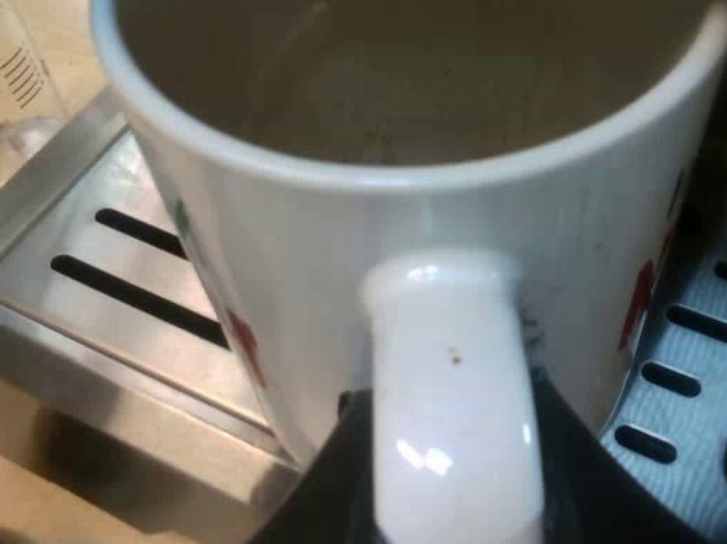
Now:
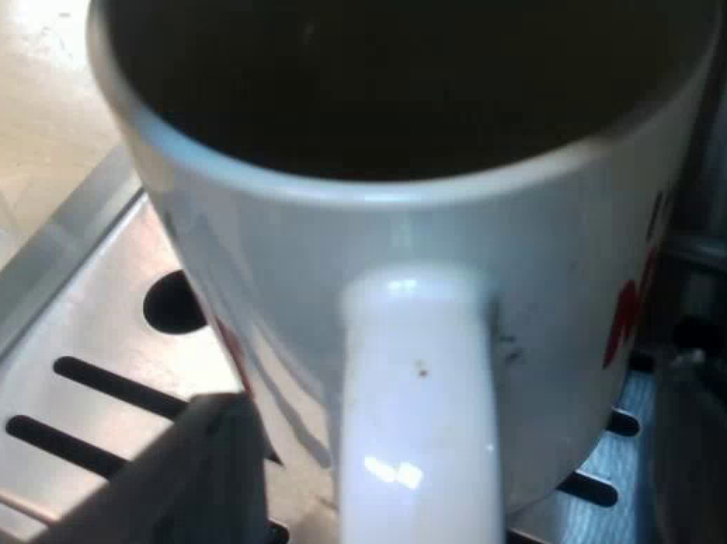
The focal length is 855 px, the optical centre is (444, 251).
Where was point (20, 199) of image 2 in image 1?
[71, 94]
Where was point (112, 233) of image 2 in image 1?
hidden
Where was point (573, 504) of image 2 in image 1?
hidden
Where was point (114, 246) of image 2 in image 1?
hidden
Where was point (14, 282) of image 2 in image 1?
[64, 150]
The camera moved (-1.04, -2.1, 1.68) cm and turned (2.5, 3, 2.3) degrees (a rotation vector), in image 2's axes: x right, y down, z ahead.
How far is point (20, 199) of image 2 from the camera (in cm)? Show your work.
Match in image 1: (71, 94)
Lens distortion: small
Without the rotation = (71, 94) rotated by (-2.5, -3, -2.3) degrees = (14, 145)
Shift in y = 145 - 199 = -54 px
Pixels from centre = 145 - 251 = -106 px
Depth = (focal length * move down - pixels from centre * move ahead) / shift = (855 * (-2.1) - (-106) * 1.68) / (-54) = (-1795.5 - (-178.08)) / (-54) = -1617.42 / (-54) = 30.0 cm
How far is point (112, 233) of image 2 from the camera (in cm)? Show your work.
Match in image 1: hidden, so can't triangulate
Estimated depth: about 22.4 cm
